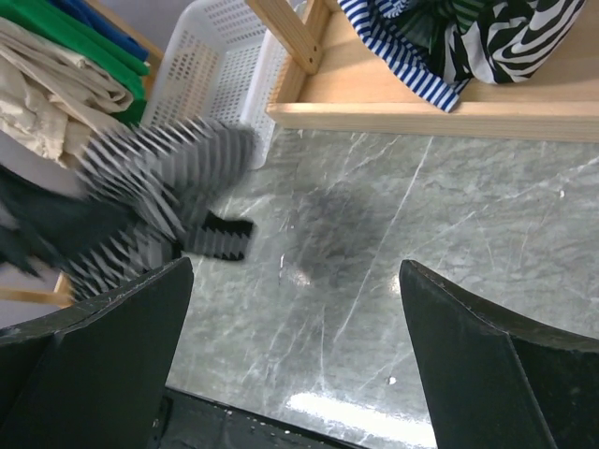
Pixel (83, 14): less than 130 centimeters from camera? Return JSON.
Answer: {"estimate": true}
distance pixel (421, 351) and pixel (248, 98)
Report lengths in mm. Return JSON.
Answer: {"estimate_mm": 467}
